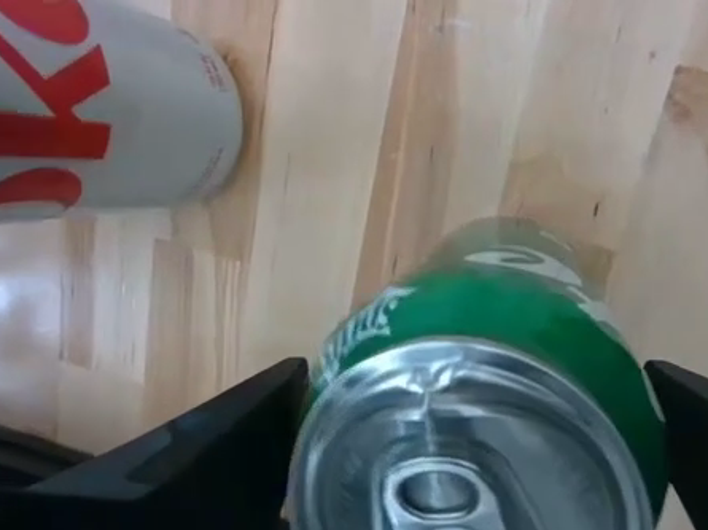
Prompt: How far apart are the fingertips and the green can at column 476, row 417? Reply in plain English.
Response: 0.035 m.

